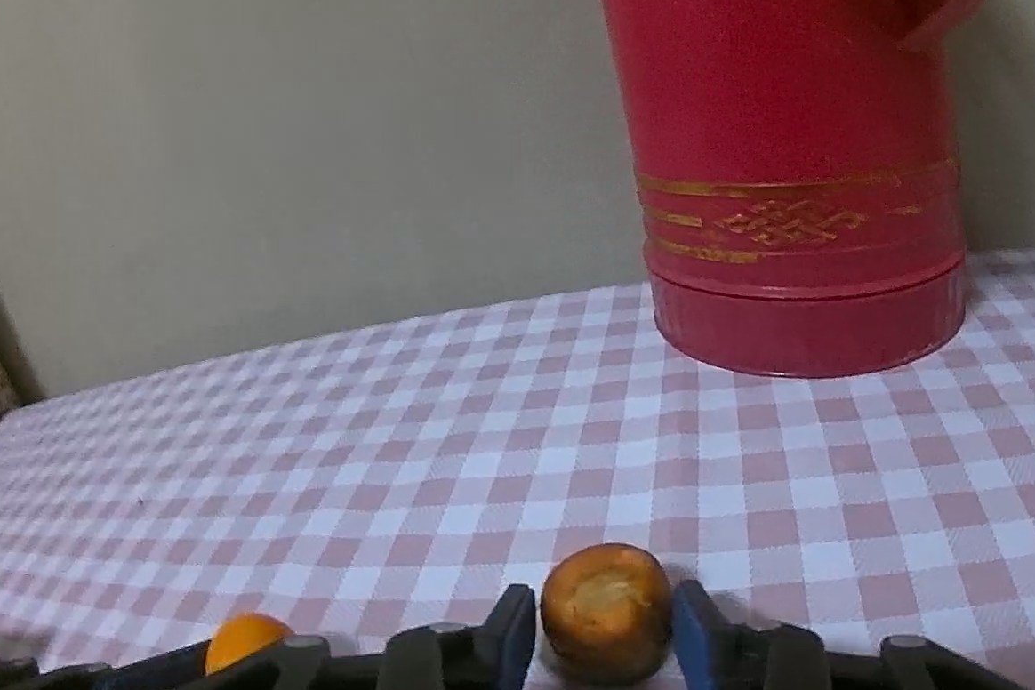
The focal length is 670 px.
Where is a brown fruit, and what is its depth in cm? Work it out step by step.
Location: (608, 596)
Endpoints: (605, 544), (605, 684)
Span in the image = 684 − 544 = 140 px
True span ≈ 3.4 cm
Distance = focal length × true span ÷ span in the image = 670 × 3.4 ÷ 140 = 16.3 cm
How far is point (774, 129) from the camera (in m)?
0.207
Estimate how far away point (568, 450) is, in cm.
24.4
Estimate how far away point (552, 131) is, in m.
0.349
